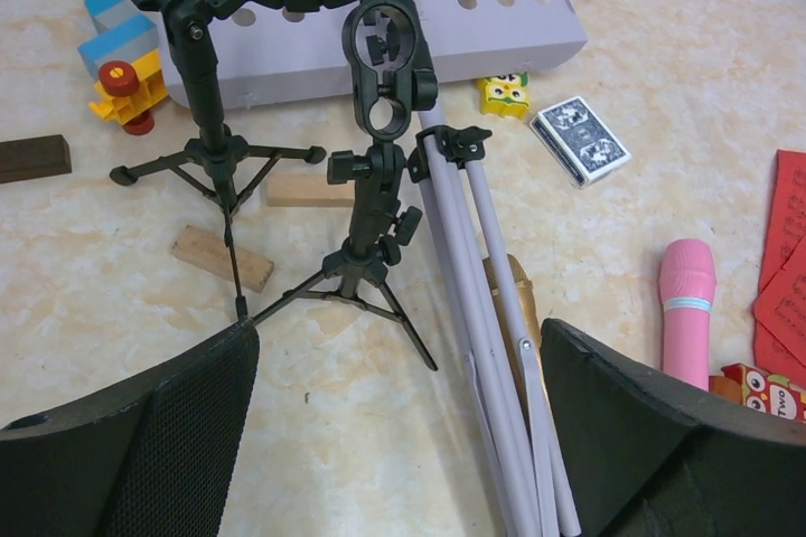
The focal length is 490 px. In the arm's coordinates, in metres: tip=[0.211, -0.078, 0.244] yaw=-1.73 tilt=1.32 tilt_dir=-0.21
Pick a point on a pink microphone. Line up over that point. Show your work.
Pink microphone: at (686, 279)
Spot straight below the gripper: (342, 428)
Offset right in the image: about 0.290 m
Offset up in the image: about 0.127 m
Image right, in the arm's axes = (cos(yaw), sin(yaw)) = (cos(-1.73), sin(-1.73)) = (-0.159, -0.987)
Image up, in the arm's axes = (-sin(yaw), cos(yaw)) = (0.987, -0.159)
Move = offset right * image right + offset up * image up = 0.290 * (-0.159, -0.987) + 0.127 * (0.987, -0.159) = (0.079, -0.306) m
Goal = tip + move = (0.211, -0.078) + (0.079, -0.306) = (0.290, -0.384) m
Distance to move = sqrt(0.079^2 + (-0.306)^2) = 0.316 m
Lined up before moving (within 0.02 m)? 0.316 >= 0.02, so no
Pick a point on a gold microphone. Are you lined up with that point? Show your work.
Gold microphone: at (525, 285)
Spot straight below the gripper: (342, 428)
Offset right in the image: about 0.132 m
Offset up in the image: about 0.103 m
Image right, in the arm's axes = (cos(yaw), sin(yaw)) = (cos(-1.73), sin(-1.73)) = (-0.159, -0.987)
Image up, in the arm's axes = (-sin(yaw), cos(yaw)) = (0.987, -0.159)
Move = offset right * image right + offset up * image up = 0.132 * (-0.159, -0.987) + 0.103 * (0.987, -0.159) = (0.081, -0.147) m
Goal = tip + move = (0.211, -0.078) + (0.081, -0.147) = (0.292, -0.225) m
Distance to move = sqrt(0.081^2 + (-0.147)^2) = 0.168 m
Lined up (within 0.02 m)? 0.168 >= 0.02, so no
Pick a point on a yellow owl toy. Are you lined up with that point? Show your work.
Yellow owl toy: at (505, 100)
Spot straight below the gripper: (342, 428)
Offset right in the image: about 0.147 m
Offset up in the image: about 0.321 m
Image right, in the arm's axes = (cos(yaw), sin(yaw)) = (cos(-1.73), sin(-1.73)) = (-0.159, -0.987)
Image up, in the arm's axes = (-sin(yaw), cos(yaw)) = (0.987, -0.159)
Move = offset right * image right + offset up * image up = 0.147 * (-0.159, -0.987) + 0.321 * (0.987, -0.159) = (0.293, -0.196) m
Goal = tip + move = (0.211, -0.078) + (0.293, -0.196) = (0.504, -0.274) m
Distance to move = sqrt(0.293^2 + (-0.196)^2) = 0.353 m
Lined up (within 0.02 m)? 0.353 >= 0.02, so no
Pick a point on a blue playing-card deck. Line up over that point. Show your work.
Blue playing-card deck: at (571, 129)
Spot straight below the gripper: (342, 428)
Offset right in the image: about 0.215 m
Offset up in the image: about 0.295 m
Image right, in the arm's axes = (cos(yaw), sin(yaw)) = (cos(-1.73), sin(-1.73)) = (-0.159, -0.987)
Image up, in the arm's axes = (-sin(yaw), cos(yaw)) = (0.987, -0.159)
Move = offset right * image right + offset up * image up = 0.215 * (-0.159, -0.987) + 0.295 * (0.987, -0.159) = (0.257, -0.259) m
Goal = tip + move = (0.211, -0.078) + (0.257, -0.259) = (0.468, -0.337) m
Distance to move = sqrt(0.257^2 + (-0.259)^2) = 0.365 m
Lined up before moving (within 0.02 m)? 0.365 >= 0.02, so no
